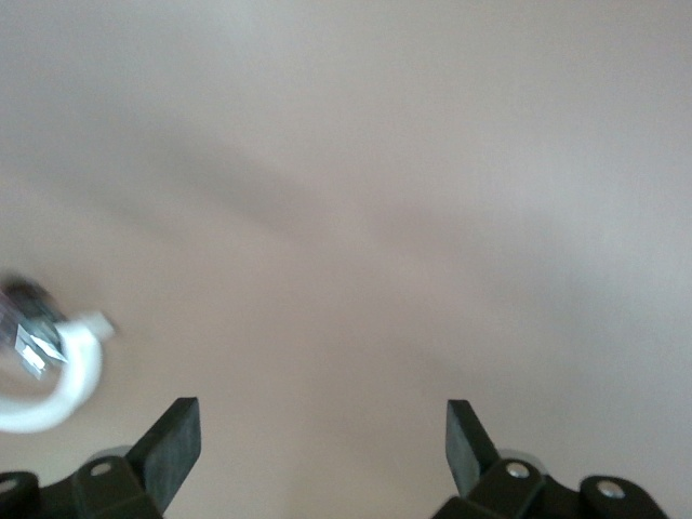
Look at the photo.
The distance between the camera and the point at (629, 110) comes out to 11.0 in.
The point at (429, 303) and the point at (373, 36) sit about 7.7 in from each other.
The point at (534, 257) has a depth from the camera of 12.4 in.
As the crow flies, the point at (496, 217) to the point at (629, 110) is 4.3 in.
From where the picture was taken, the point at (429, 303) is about 13.1 in away.
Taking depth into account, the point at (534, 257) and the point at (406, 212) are 4.1 in apart.
